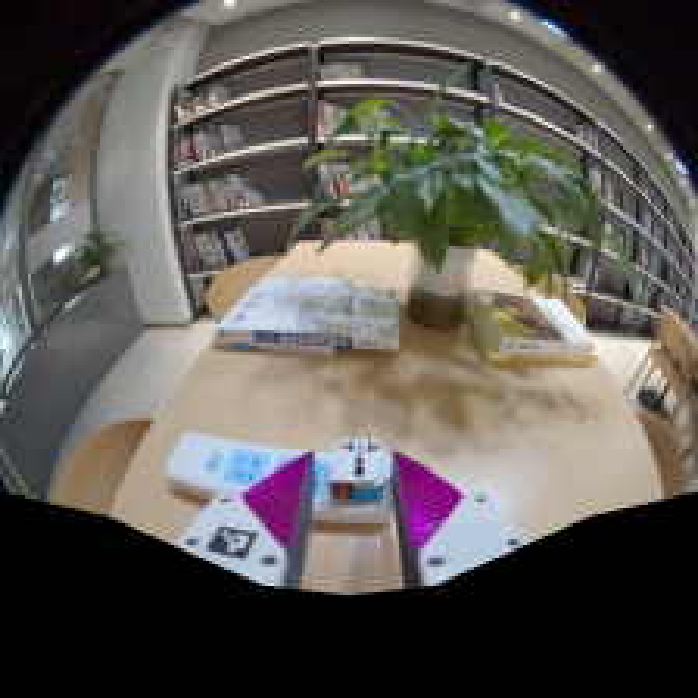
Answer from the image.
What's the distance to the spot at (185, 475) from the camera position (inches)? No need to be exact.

Roughly 7 inches.

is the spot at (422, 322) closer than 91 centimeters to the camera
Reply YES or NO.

YES.

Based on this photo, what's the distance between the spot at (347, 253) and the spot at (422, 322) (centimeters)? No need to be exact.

Roughly 41 centimeters.

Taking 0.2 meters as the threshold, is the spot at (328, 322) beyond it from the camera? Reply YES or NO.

YES.

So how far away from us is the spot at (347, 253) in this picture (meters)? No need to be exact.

Roughly 0.73 meters.

